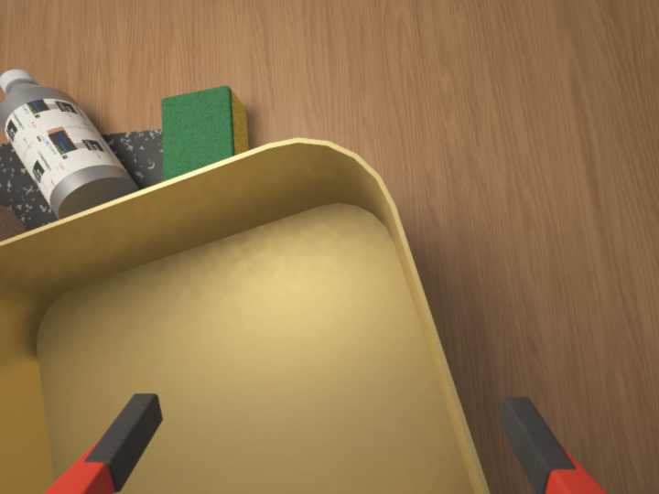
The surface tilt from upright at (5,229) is 9°.
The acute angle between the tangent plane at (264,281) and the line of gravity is 90°.
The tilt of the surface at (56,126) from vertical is 53°.
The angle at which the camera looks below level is 77°.
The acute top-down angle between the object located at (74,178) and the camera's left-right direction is 50°.
